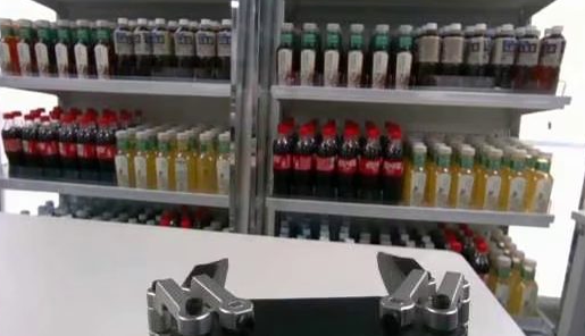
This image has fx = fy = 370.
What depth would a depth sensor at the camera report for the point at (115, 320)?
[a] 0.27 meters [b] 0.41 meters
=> b
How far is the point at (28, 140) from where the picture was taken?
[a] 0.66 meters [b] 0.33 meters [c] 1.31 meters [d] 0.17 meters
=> c
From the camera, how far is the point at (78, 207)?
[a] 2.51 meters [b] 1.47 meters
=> b
